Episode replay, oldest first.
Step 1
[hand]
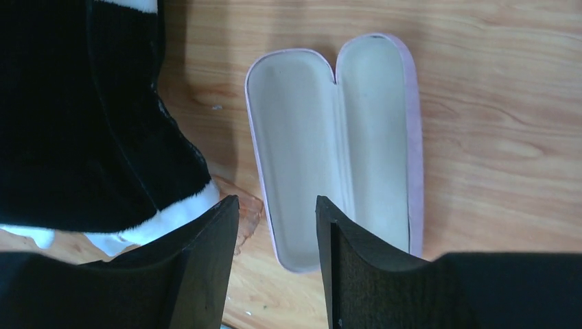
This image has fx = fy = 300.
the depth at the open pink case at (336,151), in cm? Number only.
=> 21.2
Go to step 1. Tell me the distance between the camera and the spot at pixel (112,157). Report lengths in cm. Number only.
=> 18.2
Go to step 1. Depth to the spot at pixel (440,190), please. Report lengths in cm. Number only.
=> 20.1
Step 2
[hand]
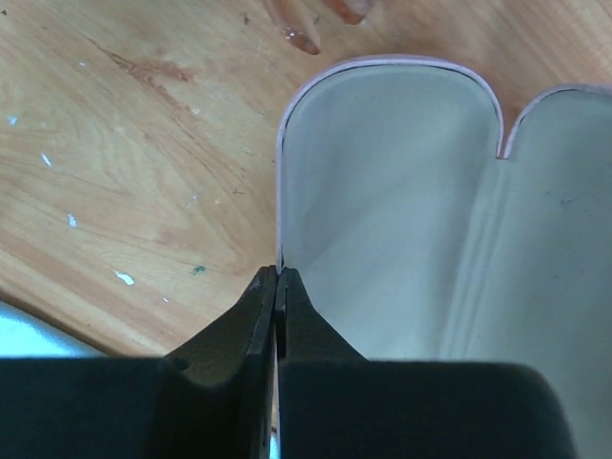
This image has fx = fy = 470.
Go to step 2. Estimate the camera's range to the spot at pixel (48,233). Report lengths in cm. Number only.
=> 15.2
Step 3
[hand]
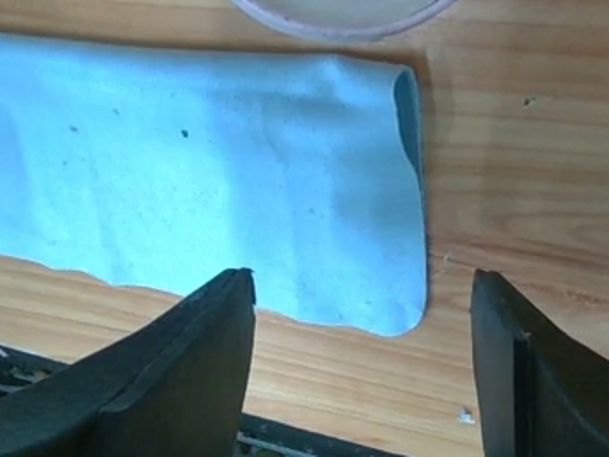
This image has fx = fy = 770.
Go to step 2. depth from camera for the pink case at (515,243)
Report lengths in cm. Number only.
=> 15.0
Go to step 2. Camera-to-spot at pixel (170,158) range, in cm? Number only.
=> 14.4
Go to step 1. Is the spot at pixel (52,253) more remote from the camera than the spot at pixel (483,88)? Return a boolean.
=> True
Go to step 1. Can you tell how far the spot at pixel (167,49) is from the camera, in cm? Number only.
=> 25.2
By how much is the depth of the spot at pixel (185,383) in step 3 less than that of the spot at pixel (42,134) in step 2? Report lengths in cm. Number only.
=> 3.5
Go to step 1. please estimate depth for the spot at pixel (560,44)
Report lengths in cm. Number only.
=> 15.5
